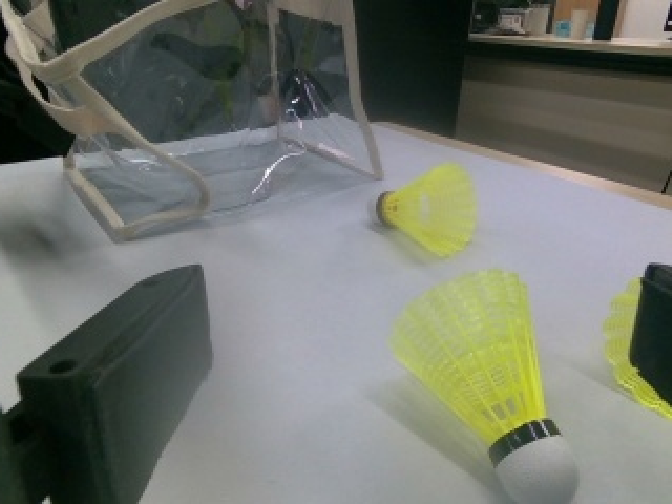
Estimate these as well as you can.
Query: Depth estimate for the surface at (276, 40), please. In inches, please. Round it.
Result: It's 15 inches away.
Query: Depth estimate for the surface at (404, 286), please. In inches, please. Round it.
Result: It's 11 inches away.
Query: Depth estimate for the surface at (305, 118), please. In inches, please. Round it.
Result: It's 17 inches away.
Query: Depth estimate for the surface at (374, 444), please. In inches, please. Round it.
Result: It's 7 inches away.
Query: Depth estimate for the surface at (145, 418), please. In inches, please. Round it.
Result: It's 3 inches away.
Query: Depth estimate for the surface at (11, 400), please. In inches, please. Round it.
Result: It's 8 inches away.
